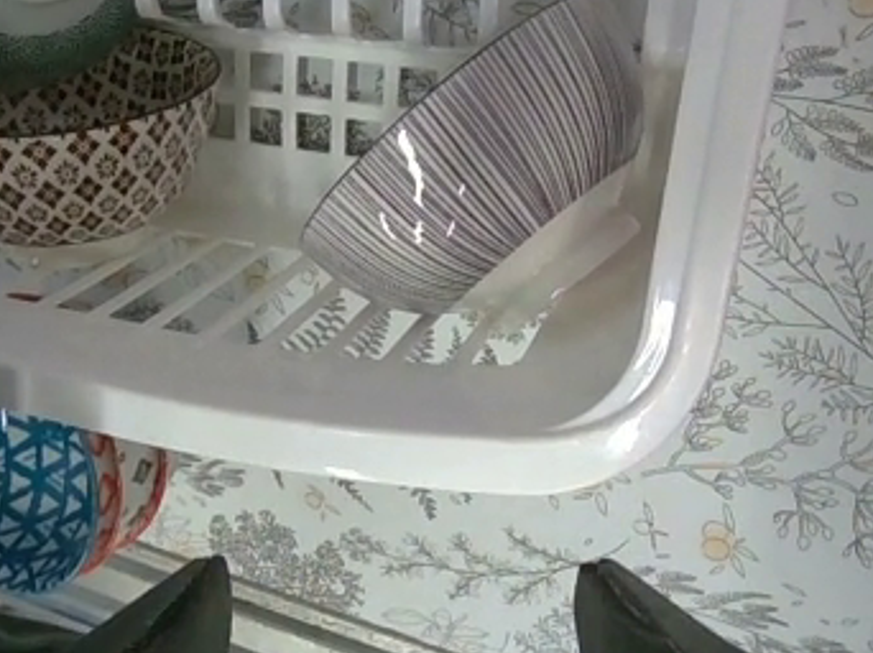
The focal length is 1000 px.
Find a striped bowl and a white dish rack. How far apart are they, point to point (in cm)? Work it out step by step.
Striped bowl: at (539, 116), depth ≈ 24.6 cm
White dish rack: at (182, 337), depth ≈ 30.5 cm
Offset across the image ≈ 11.3 cm
Depth offset = 30.5 − 24.6 = 5.9 cm
Distance = √(offset across the image² + depth offset²) = √(11.3² + 5.9²) = 12.7 cm
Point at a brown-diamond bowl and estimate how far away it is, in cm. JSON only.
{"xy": [70, 161], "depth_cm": 30.1}
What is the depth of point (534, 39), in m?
0.24
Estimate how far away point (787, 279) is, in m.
0.35
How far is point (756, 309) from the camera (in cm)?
35.5
